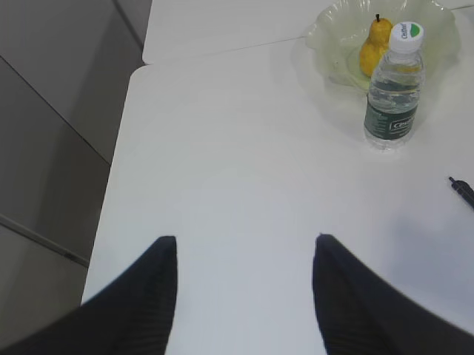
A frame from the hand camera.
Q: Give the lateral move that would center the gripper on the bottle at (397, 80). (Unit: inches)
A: right 6.8 in
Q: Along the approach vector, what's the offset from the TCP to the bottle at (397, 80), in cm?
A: 31.4 cm
